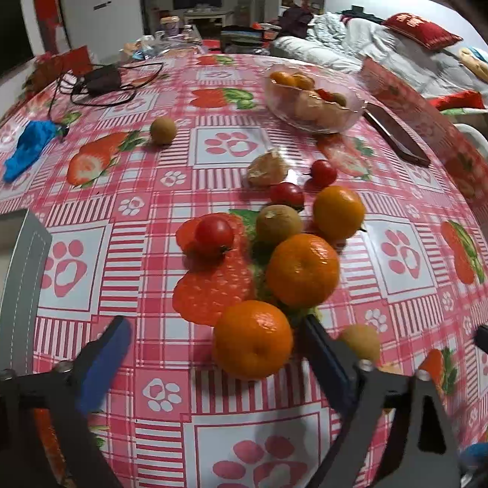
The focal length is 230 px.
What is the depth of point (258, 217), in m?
0.130
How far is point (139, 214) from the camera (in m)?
0.152
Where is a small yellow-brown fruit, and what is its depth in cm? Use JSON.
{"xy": [360, 338], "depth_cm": 9.0}
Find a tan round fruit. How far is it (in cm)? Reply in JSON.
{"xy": [279, 222], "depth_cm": 12.1}
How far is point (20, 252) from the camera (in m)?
0.104
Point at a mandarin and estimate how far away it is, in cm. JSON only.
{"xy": [301, 271], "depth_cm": 9.9}
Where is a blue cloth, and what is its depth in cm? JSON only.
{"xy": [36, 134], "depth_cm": 19.7}
